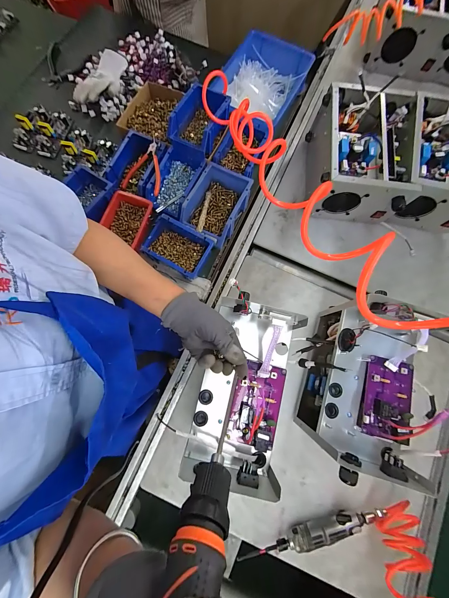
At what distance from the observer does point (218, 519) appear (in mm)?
177

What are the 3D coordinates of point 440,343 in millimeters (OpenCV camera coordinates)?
(562, 115, 621)

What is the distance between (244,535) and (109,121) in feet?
3.623

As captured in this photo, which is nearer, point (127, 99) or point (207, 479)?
point (207, 479)

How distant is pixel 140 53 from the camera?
2.433ft

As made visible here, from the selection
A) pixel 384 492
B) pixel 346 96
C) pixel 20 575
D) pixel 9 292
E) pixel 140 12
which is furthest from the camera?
pixel 140 12

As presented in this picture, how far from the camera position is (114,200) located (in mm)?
579

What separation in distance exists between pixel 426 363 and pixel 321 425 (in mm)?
372

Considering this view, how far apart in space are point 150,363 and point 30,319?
281 millimetres

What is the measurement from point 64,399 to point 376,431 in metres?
0.487

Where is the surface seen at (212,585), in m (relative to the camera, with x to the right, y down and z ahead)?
(-0.008, 0.178, 0.148)

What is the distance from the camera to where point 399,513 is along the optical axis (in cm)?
46.1

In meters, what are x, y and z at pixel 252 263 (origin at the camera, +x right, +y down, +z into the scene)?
(0.075, -0.097, 0.643)

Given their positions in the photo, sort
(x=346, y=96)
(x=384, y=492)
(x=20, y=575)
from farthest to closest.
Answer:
1. (x=346, y=96)
2. (x=384, y=492)
3. (x=20, y=575)

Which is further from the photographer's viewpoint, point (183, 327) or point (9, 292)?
point (183, 327)

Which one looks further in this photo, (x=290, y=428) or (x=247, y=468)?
(x=290, y=428)

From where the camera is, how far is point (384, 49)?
73.0 centimetres

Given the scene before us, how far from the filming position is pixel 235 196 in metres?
0.626

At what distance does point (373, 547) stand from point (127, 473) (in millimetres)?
567

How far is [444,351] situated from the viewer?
2.025ft

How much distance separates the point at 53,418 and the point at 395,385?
1.735ft

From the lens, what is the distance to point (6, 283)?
0.192 meters

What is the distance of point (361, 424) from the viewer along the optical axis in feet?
1.413
